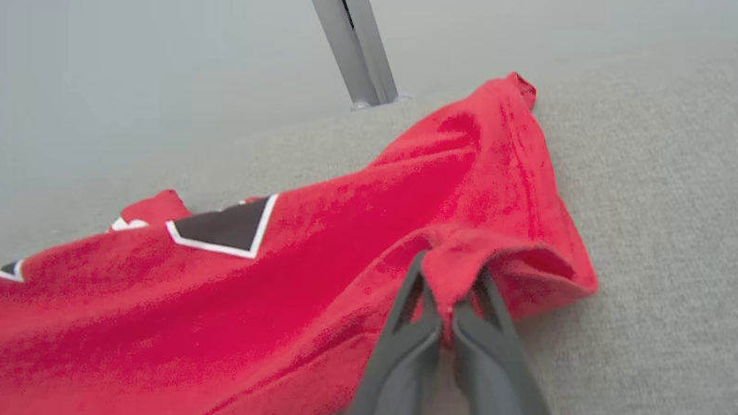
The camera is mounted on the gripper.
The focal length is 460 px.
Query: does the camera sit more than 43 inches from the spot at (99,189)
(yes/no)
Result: no
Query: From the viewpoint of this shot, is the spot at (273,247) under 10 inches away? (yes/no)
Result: yes
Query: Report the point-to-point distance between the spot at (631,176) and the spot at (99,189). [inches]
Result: 16.9 inches
